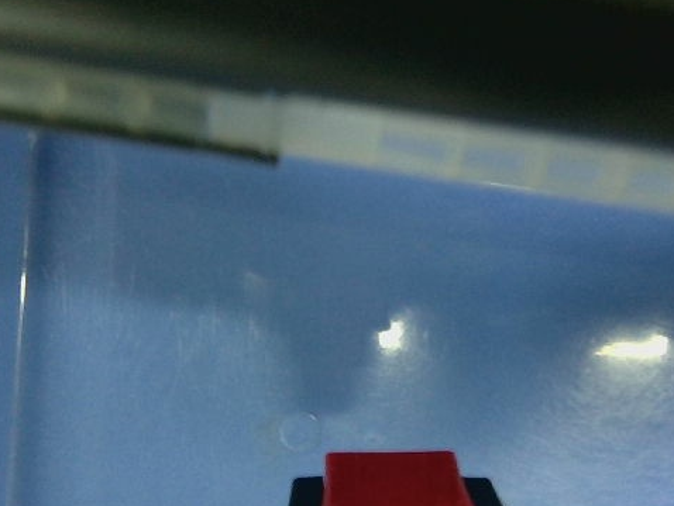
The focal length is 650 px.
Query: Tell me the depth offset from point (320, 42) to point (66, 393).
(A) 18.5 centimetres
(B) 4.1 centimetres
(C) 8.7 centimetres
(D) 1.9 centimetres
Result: (A)
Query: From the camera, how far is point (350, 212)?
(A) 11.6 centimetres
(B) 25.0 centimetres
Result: (B)
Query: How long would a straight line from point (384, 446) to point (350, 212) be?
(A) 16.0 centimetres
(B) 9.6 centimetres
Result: (B)
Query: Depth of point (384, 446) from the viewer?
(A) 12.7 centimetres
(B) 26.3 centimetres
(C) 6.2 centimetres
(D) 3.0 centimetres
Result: (B)
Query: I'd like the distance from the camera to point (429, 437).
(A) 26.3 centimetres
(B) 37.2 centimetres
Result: (A)
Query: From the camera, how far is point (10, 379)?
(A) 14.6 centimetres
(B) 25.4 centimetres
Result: (B)
